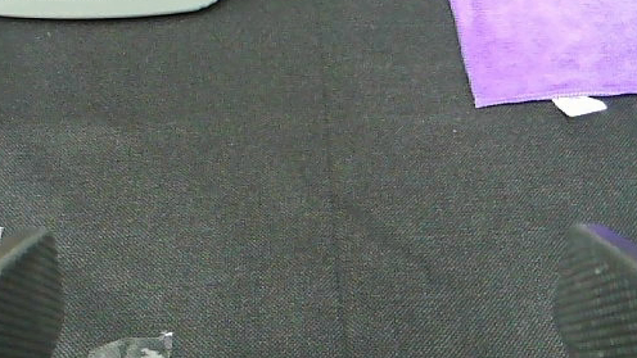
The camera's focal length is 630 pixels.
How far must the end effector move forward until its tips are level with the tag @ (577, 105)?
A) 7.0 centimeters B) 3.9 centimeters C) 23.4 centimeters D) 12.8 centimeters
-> C) 23.4 centimeters
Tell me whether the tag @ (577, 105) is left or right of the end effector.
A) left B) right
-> B) right
